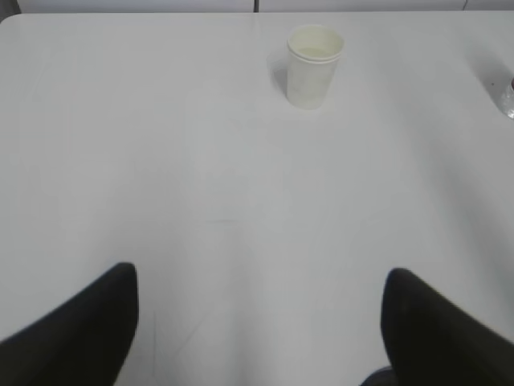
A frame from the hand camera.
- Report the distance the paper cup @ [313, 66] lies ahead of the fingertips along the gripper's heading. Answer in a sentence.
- That'd be 375 millimetres.
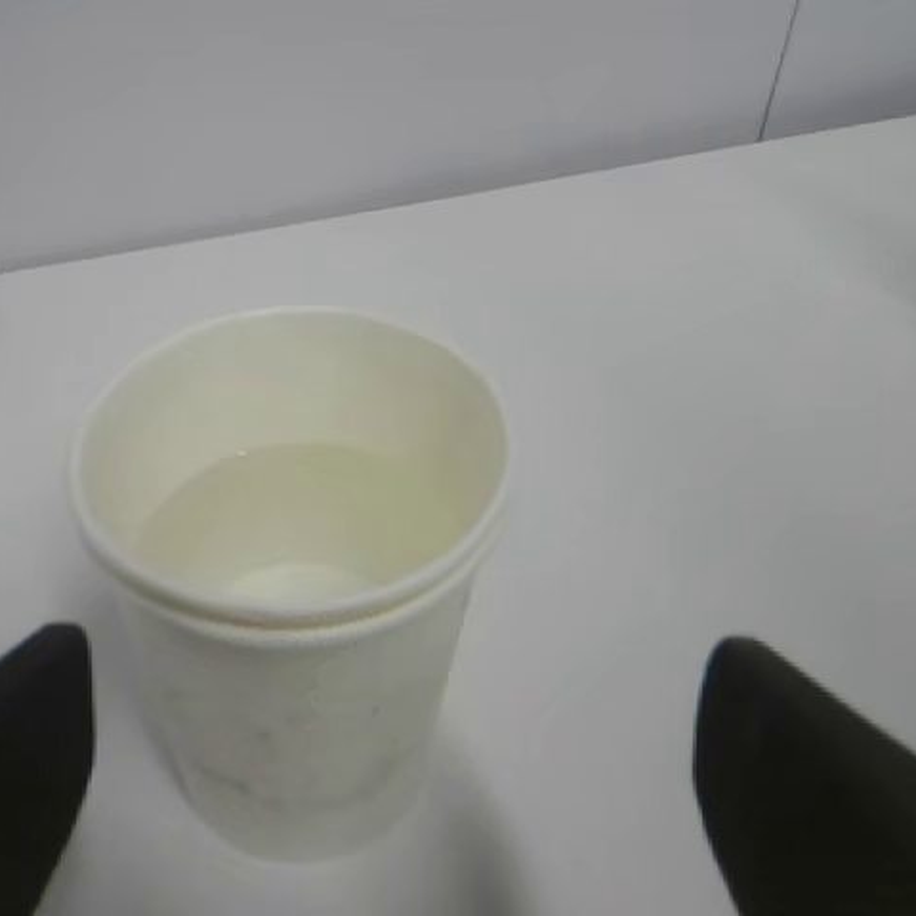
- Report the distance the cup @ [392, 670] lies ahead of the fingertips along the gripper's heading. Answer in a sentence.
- That'd be 15 millimetres.
